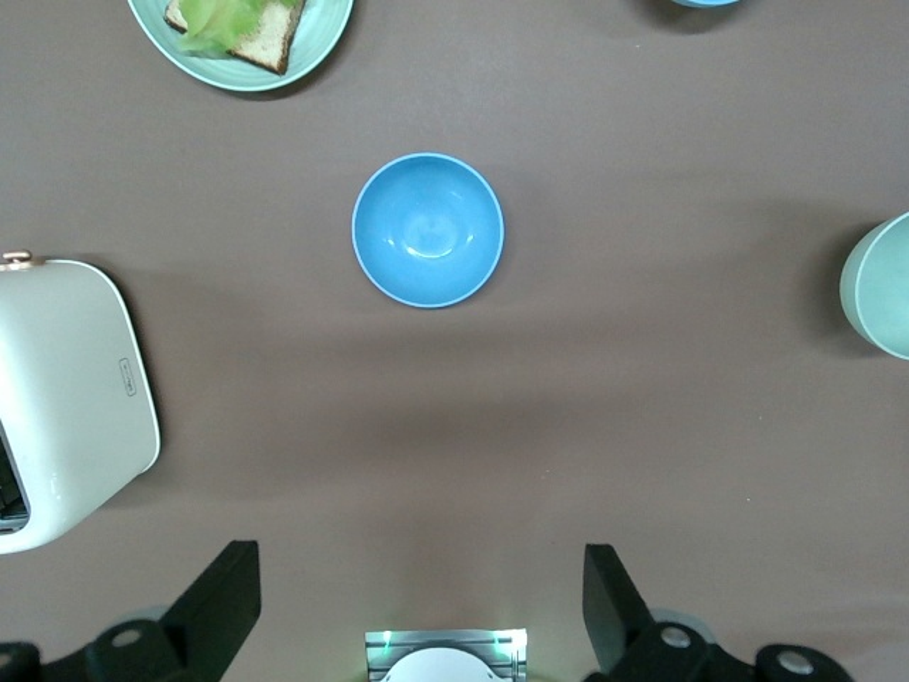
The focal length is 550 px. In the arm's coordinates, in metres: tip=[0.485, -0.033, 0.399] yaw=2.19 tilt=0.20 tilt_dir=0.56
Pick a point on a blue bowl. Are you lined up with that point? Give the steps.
Blue bowl: pixel (428, 213)
Where the gripper would land: (452, 303)
Error right in the picture ≈ -0.021 m
Error up in the picture ≈ 0.079 m
Picture right, in the arm's axes = (cos(yaw), sin(yaw)) = (cos(2.19), sin(2.19)) = (-0.580, 0.814)
Picture up, in the arm's axes = (-sin(yaw), cos(yaw)) = (-0.814, -0.580)
Move = error right · picture right + error up · picture up = -0.021 · (-0.580, 0.814) + 0.079 · (-0.814, -0.580) = (-0.052, -0.063) m
Goal = tip + move = (0.485, -0.033) + (-0.052, -0.063) = (0.433, -0.096) m
Length of the move = √((-0.052)² + (-0.063)²) = 0.082 m
Lined up (within 0.02 m)? 0.082 ≥ 0.02, so no
